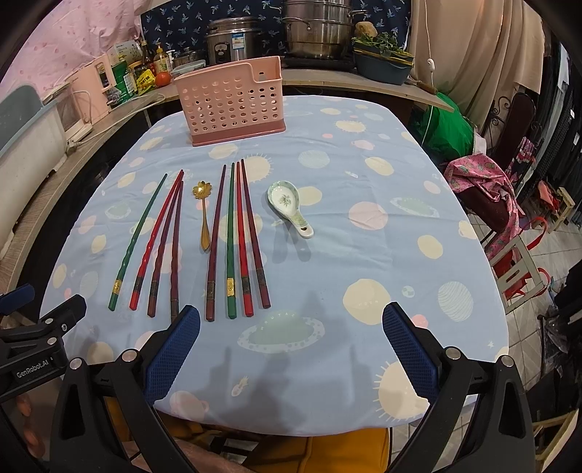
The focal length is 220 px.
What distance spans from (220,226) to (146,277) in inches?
4.30

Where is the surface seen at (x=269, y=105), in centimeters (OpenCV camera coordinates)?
(-4.1, -24.5, 34.3)

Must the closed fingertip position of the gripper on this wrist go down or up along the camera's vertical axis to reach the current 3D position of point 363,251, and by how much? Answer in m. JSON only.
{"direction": "up", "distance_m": 0.029}

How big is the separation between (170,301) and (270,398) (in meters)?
0.135

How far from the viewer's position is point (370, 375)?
6.27 inches

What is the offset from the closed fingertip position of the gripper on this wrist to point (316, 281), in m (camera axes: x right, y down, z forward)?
(0.021, -0.001, 0.084)

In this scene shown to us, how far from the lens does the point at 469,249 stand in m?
0.227

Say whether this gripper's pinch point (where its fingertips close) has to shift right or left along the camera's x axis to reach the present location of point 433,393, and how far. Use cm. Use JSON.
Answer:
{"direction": "right", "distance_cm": 4.8}

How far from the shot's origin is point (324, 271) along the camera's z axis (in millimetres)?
219

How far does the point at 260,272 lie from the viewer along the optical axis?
21.6cm

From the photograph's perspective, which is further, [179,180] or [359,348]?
[179,180]

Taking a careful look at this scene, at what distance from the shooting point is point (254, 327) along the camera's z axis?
0.189 meters

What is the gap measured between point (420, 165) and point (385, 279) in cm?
24.9

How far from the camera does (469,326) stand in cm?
17.2

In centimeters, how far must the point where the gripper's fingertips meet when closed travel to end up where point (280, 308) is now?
7.4

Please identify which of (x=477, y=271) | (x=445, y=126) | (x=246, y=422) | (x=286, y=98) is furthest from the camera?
(x=445, y=126)

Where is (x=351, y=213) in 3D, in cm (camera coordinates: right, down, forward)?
(7.1, -3.7, 26.1)

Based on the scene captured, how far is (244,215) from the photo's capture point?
26.6cm

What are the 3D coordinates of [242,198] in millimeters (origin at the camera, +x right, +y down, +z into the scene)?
(-65, -60, 284)

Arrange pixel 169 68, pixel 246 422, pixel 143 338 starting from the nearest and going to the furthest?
1. pixel 246 422
2. pixel 143 338
3. pixel 169 68

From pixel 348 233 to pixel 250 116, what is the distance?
0.910 ft

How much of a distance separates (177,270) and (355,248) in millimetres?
194

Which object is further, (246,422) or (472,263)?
(472,263)

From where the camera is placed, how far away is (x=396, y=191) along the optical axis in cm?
28.6

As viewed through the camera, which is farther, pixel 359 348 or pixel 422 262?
pixel 422 262

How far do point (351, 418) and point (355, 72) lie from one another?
100.9 cm

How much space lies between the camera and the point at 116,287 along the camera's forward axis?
20.9cm
